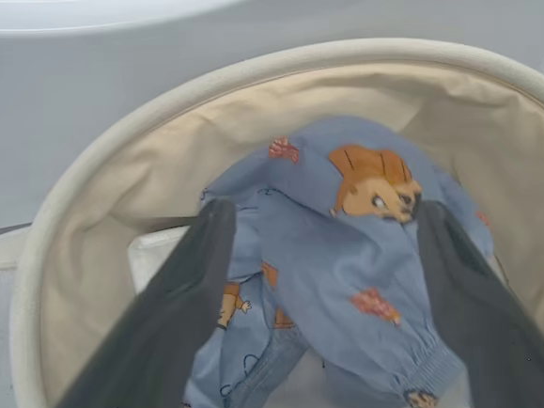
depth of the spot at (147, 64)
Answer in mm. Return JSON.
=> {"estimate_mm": 296}
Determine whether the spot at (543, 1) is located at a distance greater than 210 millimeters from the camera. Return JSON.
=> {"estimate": true}
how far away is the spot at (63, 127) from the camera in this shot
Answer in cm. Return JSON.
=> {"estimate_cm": 34.2}
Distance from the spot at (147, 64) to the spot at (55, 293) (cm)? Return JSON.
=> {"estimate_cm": 14.7}
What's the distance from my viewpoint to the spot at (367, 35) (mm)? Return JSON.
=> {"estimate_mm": 298}
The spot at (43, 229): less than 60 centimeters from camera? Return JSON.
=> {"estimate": true}
